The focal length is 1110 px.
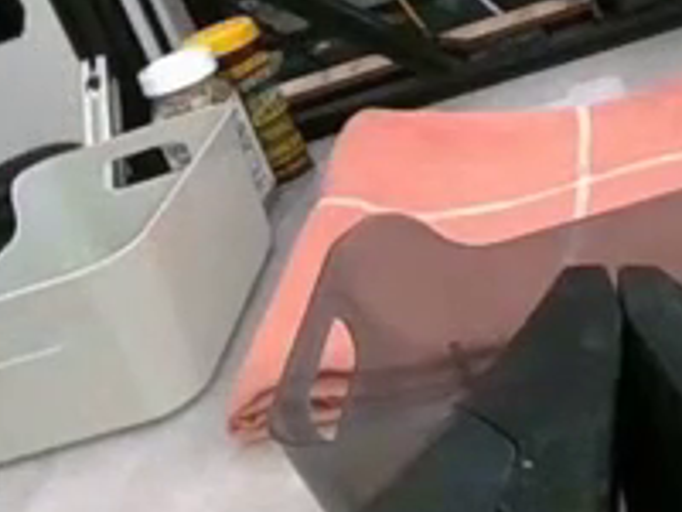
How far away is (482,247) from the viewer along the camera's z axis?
415 mm

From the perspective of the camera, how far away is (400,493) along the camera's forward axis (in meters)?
0.07

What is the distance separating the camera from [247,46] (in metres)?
0.71

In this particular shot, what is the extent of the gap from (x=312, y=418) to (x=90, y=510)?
17.0 cm

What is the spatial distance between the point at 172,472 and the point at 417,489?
0.43 meters

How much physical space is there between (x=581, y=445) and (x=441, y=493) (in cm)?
1.0

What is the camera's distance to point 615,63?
702mm

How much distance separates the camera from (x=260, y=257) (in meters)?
0.63

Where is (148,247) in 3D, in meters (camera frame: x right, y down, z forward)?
(-0.080, -0.005, 0.495)

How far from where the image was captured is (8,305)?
19.59 inches

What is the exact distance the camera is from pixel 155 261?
0.50 metres

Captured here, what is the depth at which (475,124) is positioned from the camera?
624mm

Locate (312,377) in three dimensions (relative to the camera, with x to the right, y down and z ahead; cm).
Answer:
(-0.7, 3.7, 35.6)

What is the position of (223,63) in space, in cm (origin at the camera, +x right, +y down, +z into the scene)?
(-7.0, -12.0, 69.5)

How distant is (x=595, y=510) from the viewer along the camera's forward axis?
63mm

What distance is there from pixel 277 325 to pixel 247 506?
0.309 feet
